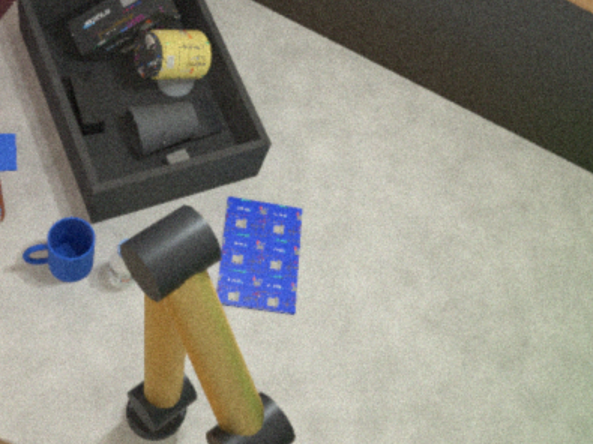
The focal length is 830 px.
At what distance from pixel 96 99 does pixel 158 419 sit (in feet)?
1.87

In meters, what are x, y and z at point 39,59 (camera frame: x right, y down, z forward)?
(-0.423, -0.269, 1.373)

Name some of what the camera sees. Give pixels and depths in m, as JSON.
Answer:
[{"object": "box", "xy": [123, 20], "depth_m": 1.384}, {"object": "cup", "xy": [159, 122], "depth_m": 1.382}, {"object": "jar", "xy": [171, 54], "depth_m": 1.338}]

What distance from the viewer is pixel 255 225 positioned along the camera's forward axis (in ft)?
4.70

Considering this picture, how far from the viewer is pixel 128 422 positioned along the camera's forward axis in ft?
4.10

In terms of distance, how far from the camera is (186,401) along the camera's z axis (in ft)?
3.84

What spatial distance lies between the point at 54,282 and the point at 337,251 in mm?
474

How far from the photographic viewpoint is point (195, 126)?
1.42 m

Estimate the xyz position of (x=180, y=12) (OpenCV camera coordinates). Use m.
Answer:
(-0.218, -0.395, 1.560)

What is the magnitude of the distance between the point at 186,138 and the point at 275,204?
7.69 inches

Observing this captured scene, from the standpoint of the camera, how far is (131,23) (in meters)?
1.38

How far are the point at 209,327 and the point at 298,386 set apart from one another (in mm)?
551

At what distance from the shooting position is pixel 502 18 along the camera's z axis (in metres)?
1.56

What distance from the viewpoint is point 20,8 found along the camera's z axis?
4.614 feet

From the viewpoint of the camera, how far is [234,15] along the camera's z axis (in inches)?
63.55
